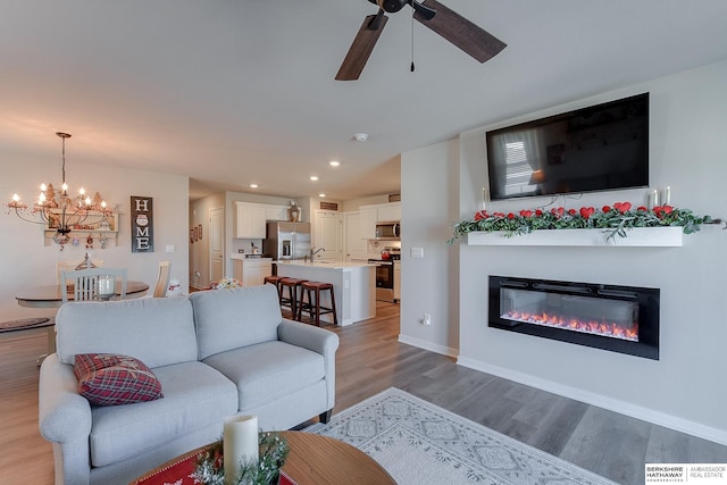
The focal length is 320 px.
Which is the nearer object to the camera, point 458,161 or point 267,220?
point 458,161

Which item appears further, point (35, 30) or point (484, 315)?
point (484, 315)

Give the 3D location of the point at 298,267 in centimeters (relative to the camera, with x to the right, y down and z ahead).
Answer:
(-119, 45, 588)

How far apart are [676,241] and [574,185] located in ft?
2.48

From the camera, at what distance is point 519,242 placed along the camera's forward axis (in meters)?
2.87

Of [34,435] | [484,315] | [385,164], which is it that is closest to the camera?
[34,435]

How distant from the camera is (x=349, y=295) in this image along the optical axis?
5055mm

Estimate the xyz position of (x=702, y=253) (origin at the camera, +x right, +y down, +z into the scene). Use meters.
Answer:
(2.32, 0.08, 2.21)

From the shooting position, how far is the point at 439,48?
1.97 metres

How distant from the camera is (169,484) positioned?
1.05 metres

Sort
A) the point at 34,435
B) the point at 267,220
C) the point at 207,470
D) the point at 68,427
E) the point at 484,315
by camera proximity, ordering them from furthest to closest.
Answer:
the point at 267,220
the point at 484,315
the point at 34,435
the point at 68,427
the point at 207,470

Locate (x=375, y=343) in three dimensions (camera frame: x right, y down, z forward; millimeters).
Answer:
(151, 1284, 4102)

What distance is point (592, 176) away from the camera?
2.55 meters

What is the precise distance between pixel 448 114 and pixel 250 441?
2.89 meters

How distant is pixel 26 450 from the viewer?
197 cm

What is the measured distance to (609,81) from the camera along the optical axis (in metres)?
2.38

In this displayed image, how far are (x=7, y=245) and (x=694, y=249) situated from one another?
737 centimetres

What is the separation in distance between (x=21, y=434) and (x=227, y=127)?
285 cm

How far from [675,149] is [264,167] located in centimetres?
471

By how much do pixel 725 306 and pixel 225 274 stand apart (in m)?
7.81

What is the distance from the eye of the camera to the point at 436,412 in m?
2.43

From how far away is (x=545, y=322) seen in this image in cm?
291
